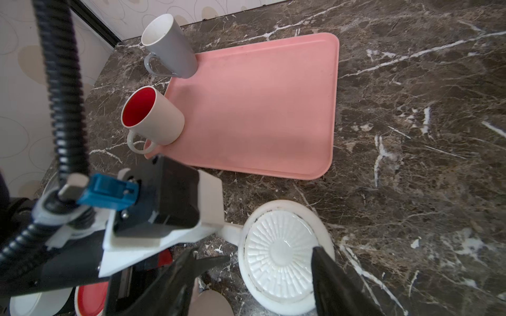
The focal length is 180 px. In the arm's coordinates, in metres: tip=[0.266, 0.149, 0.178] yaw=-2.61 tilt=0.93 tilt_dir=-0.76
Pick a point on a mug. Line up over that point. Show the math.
Mug: pixel (164, 40)
Where the gripper would land: (280, 250)
Gap right in the image ≈ -0.200 m
Gap up in the image ≈ 0.340 m
Image right, in the arm's axes = (cos(yaw), sin(yaw)) = (cos(-2.61), sin(-2.61)) = (-0.862, -0.507)
Image up, in the arm's axes = (-sin(yaw), cos(yaw)) = (0.507, -0.862)
Move = gap right × image right + gap up × image up = -0.200 × (-0.862, -0.507) + 0.340 × (0.507, -0.862) = (0.345, -0.192) m
Goal = tip + move = (0.266, 0.149) + (0.345, -0.192) = (0.611, -0.043) m
Length of the move = √(0.345² + (-0.192)²) = 0.395 m
Already lined up (within 0.02 m)? 0.395 ≥ 0.02, so no
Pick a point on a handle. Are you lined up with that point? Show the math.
Handle: pixel (132, 134)
Where the gripper would land: (280, 250)
Gap right in the image ≈ -0.264 m
Gap up in the image ≈ 0.174 m
Image right, in the arm's axes = (cos(yaw), sin(yaw)) = (cos(-2.61), sin(-2.61)) = (-0.862, -0.507)
Image up, in the arm's axes = (-sin(yaw), cos(yaw)) = (0.507, -0.862)
Move = gap right × image right + gap up × image up = -0.264 × (-0.862, -0.507) + 0.174 × (0.507, -0.862) = (0.316, -0.016) m
Goal = tip + move = (0.266, 0.149) + (0.316, -0.016) = (0.582, 0.133) m
Length of the move = √(0.316² + (-0.016)²) = 0.316 m
Lined up (within 0.02 m)? 0.316 ≥ 0.02, so no
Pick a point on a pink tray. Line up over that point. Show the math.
Pink tray: pixel (255, 102)
Where the gripper would land: (280, 250)
Gap right in the image ≈ -0.048 m
Gap up in the image ≈ 0.234 m
Image right, in the arm's axes = (cos(yaw), sin(yaw)) = (cos(-2.61), sin(-2.61)) = (-0.862, -0.507)
Image up, in the arm's axes = (-sin(yaw), cos(yaw)) = (0.507, -0.862)
Move = gap right × image right + gap up × image up = -0.048 × (-0.862, -0.507) + 0.234 × (0.507, -0.862) = (0.160, -0.177) m
Goal = tip + move = (0.266, 0.149) + (0.160, -0.177) = (0.426, -0.028) m
Length of the move = √(0.160² + (-0.177)²) = 0.239 m
Already lined up (within 0.02 m)? 0.239 ≥ 0.02, so no
